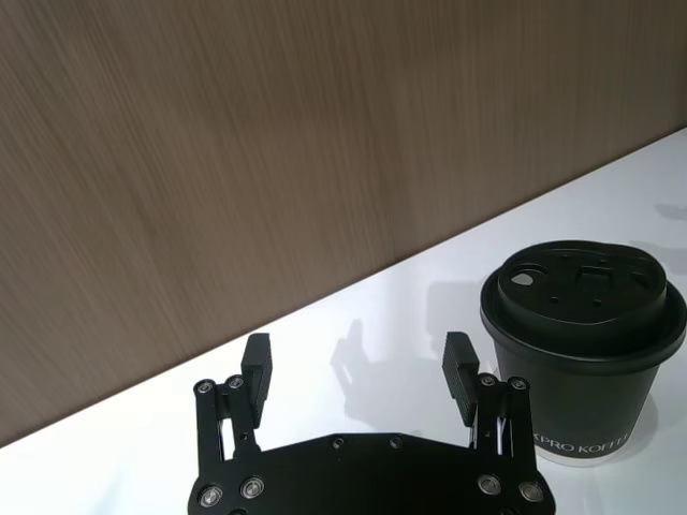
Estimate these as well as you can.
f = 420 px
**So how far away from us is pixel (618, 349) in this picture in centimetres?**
17.6 centimetres.

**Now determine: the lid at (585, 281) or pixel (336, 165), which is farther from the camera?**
Pixel (336, 165).

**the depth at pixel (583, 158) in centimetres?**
52.9 centimetres.

